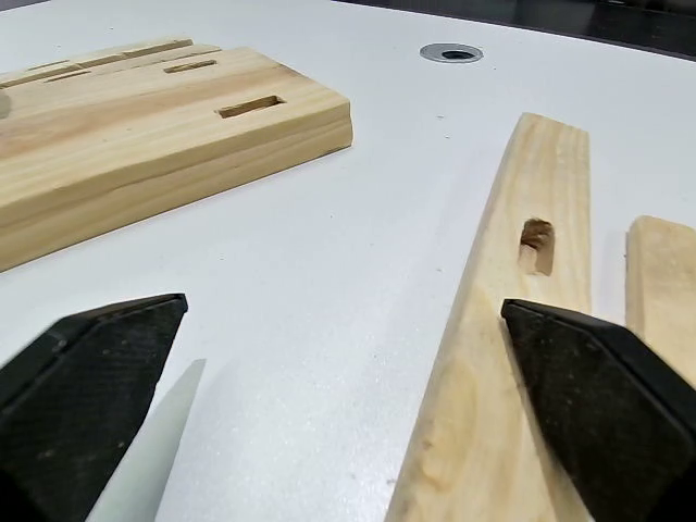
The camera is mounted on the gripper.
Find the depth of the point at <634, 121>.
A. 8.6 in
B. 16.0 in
A
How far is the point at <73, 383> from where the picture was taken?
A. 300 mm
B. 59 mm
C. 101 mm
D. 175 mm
B
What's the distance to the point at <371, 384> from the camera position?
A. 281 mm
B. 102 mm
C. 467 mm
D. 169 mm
B
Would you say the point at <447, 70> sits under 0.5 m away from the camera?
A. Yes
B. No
A
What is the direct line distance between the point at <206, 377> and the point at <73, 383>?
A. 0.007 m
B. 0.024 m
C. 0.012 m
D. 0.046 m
D
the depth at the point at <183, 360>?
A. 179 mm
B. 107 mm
B
